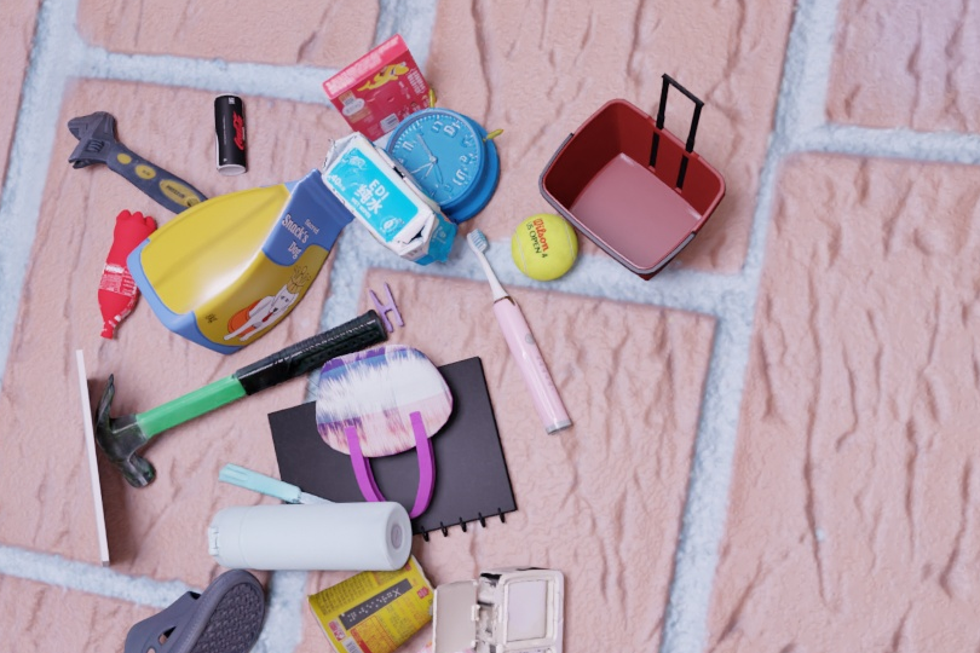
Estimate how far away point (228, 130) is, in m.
1.18
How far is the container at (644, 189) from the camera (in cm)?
100.4
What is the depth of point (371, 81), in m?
1.09
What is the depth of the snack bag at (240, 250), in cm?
111.1
